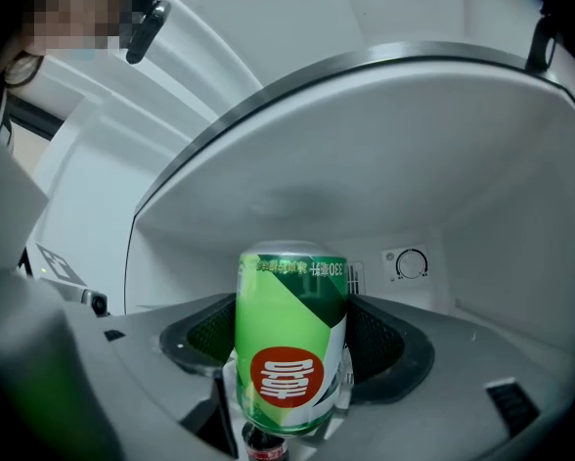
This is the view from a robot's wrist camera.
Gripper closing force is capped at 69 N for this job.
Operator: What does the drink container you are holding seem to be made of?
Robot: It seems to be made of thin metal, like a typical drink can.
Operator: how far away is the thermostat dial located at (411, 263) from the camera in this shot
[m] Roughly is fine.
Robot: 0.16 meters
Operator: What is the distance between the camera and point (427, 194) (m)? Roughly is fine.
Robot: 0.07 meters
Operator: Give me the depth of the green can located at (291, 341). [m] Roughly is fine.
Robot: 0.06 meters
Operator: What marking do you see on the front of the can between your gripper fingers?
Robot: It has a red oval with white characters in it.
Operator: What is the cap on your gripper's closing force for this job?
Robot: My gripper's closing force is capped at 69 N.
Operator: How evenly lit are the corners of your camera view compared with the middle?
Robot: The lower corners fade into darkness, while the middle is brighter.
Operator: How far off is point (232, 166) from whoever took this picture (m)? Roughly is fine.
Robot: 0.06 meters
